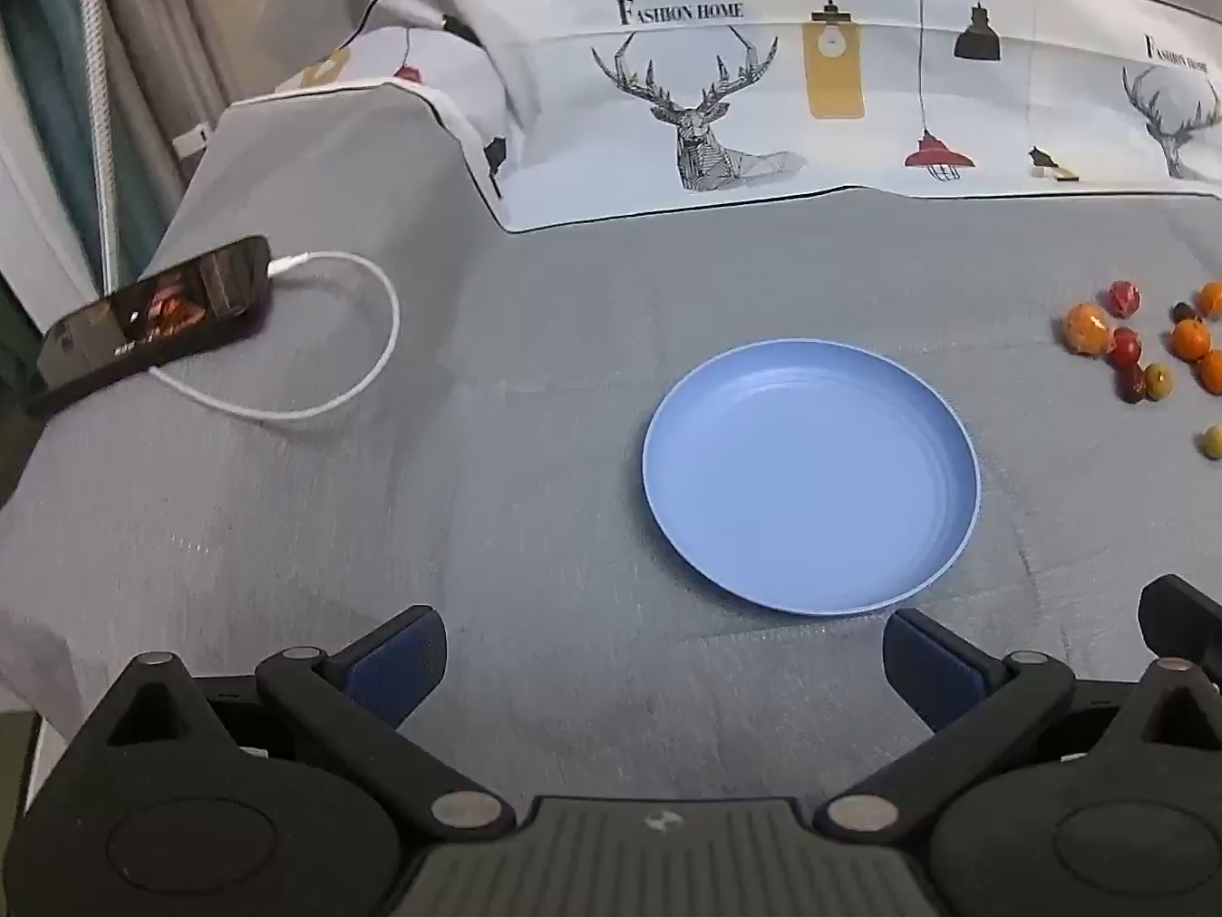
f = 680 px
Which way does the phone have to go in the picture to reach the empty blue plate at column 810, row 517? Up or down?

down

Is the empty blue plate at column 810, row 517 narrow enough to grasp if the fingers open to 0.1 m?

no

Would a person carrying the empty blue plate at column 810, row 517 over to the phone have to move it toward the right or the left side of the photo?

left

